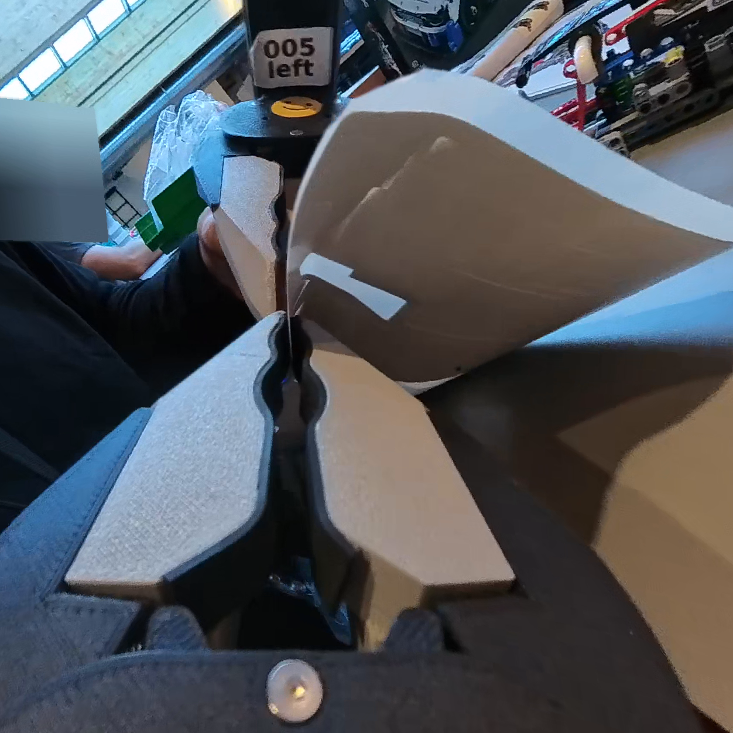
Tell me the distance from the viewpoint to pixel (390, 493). 79 millimetres from the camera.
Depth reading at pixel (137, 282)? Depth: 382 millimetres.
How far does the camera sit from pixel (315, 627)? It's 227 millimetres away.
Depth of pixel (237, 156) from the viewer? About 207 millimetres from the camera.
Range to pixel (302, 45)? About 221 millimetres from the camera.
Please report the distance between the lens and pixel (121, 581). Roughly 59 millimetres.
